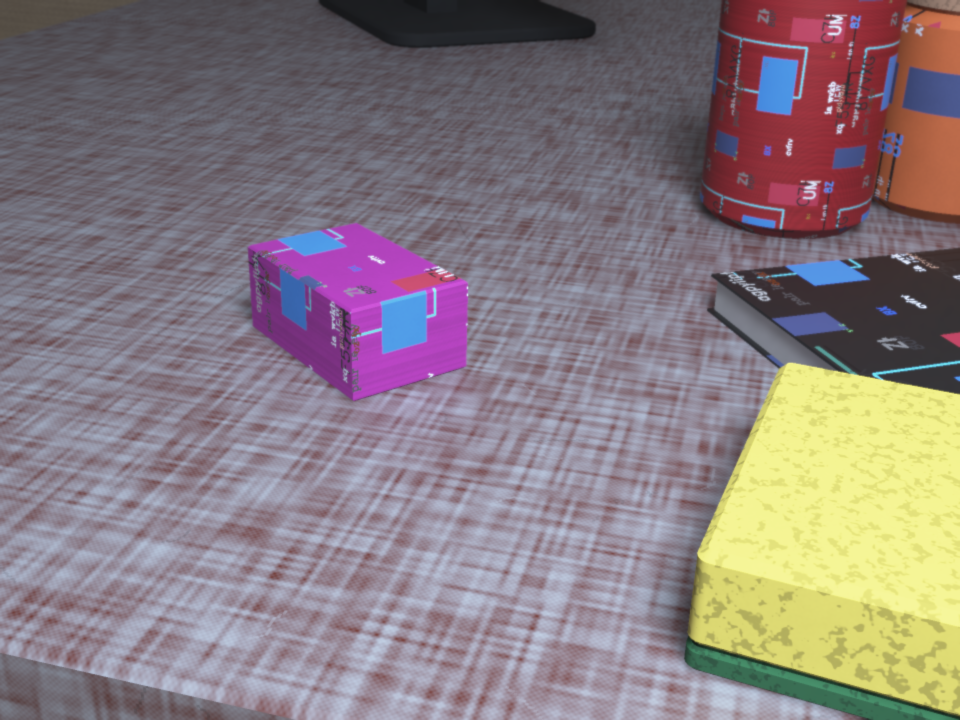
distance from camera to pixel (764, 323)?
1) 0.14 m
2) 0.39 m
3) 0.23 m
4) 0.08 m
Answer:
2
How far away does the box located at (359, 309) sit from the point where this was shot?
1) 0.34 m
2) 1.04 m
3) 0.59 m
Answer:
1
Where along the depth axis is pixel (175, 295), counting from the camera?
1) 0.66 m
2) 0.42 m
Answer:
2
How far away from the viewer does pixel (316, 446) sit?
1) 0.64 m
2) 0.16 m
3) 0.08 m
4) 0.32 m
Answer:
4
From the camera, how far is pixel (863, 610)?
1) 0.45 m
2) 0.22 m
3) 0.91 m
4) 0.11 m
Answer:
2
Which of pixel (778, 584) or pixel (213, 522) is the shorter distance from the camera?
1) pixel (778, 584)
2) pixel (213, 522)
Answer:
1
